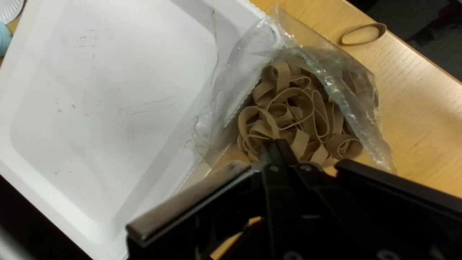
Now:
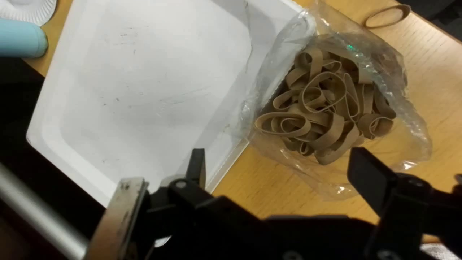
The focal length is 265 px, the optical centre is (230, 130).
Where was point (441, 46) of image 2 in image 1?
[416, 67]
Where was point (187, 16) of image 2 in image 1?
[151, 20]
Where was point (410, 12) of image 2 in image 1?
[386, 31]
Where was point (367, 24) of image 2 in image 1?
[343, 41]
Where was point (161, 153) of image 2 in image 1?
[119, 167]
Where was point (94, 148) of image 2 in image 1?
[46, 158]
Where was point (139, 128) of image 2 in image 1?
[96, 138]
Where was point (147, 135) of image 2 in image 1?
[104, 146]
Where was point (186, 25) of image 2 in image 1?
[149, 30]
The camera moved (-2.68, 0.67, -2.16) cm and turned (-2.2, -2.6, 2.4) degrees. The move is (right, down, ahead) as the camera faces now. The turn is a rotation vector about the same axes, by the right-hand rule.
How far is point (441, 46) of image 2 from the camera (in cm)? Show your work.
Same point in image 1: (416, 67)
Lens distortion: small
With the camera's turn undone = (416, 67) rotated by (2.2, 2.6, -2.4) degrees = (434, 45)
Parallax in x = 434 - 441 = -7 px, too small to triangulate
Depth ≈ 36.7 cm
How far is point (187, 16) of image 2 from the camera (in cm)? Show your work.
Same point in image 1: (151, 20)
Lens distortion: small
With the camera's turn undone = (151, 20) rotated by (2.2, 2.6, -2.4) degrees = (158, 13)
Parallax in x = 158 - 187 = -29 px
Pixels from centre = 158 - 230 = -72 px
Depth = (focal length × move right - pixels from centre × move ahead) / parallax = (265 × (-2.68) - (-72) × (-2.16)) / (-29) = (-710.2 - 155.52) / (-29) = -865.72 / (-29) = 29.9 cm
